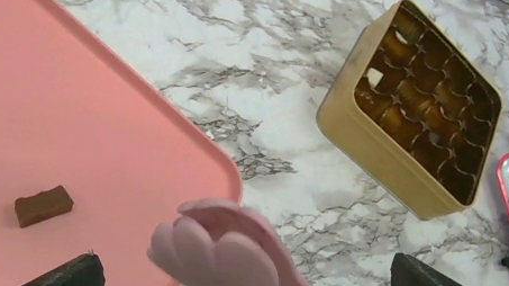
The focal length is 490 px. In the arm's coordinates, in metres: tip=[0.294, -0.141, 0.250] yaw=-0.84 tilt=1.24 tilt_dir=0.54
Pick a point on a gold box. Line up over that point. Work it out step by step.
Gold box: pixel (417, 113)
Spot straight below the gripper: (244, 264)
Offset right in the picture ~ 0.310 m
Offset up in the picture ~ 0.231 m
Picture right, in the arm's axes = (cos(yaw), sin(yaw)) = (cos(-0.84), sin(-0.84)) = (0.667, -0.745)
Picture up, in the arm's axes = (-sin(yaw), cos(yaw)) = (0.745, 0.667)
Move = offset right * picture right + offset up * picture up = 0.310 * (0.667, -0.745) + 0.231 * (0.745, 0.667) = (0.379, -0.077) m
Goal = tip + move = (0.294, -0.141) + (0.379, -0.077) = (0.673, -0.218) m
Length of the move = sqrt(0.379**2 + (-0.077)**2) = 0.387 m
Lined up before moving (within 0.02 m)? 0.387 >= 0.02, so no
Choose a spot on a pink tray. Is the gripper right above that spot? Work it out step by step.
Pink tray: pixel (46, 96)
Spot straight below the gripper: (244, 264)
Offset right in the picture ~ -0.050 m
Offset up in the picture ~ 0.163 m
Picture right, in the arm's axes = (cos(yaw), sin(yaw)) = (cos(-0.84), sin(-0.84)) = (0.667, -0.745)
Picture up, in the arm's axes = (-sin(yaw), cos(yaw)) = (0.745, 0.667)
Move = offset right * picture right + offset up * picture up = -0.050 * (0.667, -0.745) + 0.163 * (0.745, 0.667) = (0.088, 0.146) m
Goal = tip + move = (0.294, -0.141) + (0.088, 0.146) = (0.382, 0.005) m
Length of the move = sqrt(0.088**2 + 0.146**2) = 0.170 m
Lined up (within 0.02 m)? 0.170 >= 0.02, so no
